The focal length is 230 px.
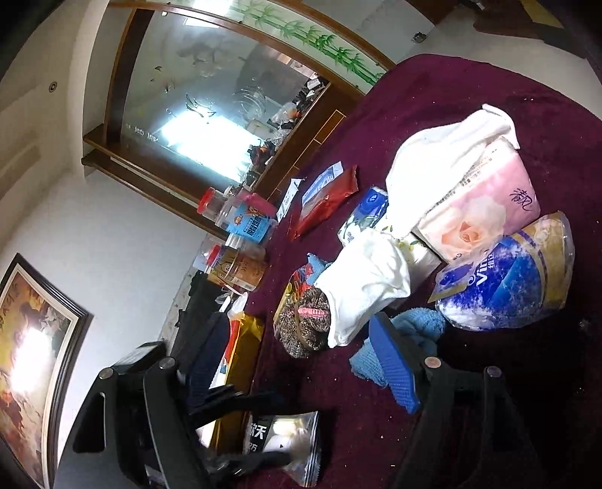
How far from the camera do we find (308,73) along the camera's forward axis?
949 millimetres

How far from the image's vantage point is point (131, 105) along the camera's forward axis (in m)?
1.099

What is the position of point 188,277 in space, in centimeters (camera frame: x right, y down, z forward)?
(-91.5, 20.0, 174.6)

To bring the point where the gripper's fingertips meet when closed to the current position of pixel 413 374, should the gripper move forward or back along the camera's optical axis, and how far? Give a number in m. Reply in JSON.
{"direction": "back", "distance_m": 0.065}

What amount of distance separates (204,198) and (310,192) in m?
0.309

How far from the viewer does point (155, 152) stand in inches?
56.97

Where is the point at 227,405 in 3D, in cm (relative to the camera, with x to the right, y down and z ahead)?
(-7.4, 15.5, 19.0)

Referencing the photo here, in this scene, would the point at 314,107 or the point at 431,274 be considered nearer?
the point at 431,274

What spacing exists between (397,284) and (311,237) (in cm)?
27.5

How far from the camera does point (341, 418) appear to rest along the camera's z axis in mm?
151

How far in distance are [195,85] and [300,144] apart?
79.2cm

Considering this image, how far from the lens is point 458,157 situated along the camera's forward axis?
0.306ft

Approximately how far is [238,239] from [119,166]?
1.821 meters

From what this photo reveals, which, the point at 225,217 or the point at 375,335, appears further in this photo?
the point at 225,217

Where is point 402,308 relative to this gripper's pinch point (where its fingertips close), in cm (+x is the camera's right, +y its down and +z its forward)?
(7.7, 0.6, 3.3)

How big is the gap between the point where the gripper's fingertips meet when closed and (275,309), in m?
0.259

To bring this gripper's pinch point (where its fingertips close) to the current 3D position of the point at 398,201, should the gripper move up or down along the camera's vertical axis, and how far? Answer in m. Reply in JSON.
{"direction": "up", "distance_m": 0.068}

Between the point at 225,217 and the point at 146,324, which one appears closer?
the point at 225,217

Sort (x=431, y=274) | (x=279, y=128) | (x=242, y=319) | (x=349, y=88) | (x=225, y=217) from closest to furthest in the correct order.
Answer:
(x=431, y=274)
(x=242, y=319)
(x=225, y=217)
(x=349, y=88)
(x=279, y=128)

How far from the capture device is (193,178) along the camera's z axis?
165.7cm

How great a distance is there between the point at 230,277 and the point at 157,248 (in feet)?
5.027

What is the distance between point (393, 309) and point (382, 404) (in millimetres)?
73

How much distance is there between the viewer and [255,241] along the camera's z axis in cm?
64.1

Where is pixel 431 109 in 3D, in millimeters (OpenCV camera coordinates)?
(178, -194, 231)

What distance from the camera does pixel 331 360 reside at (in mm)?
203

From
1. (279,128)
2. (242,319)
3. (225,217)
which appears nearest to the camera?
(242,319)

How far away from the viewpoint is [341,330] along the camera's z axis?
0.151m
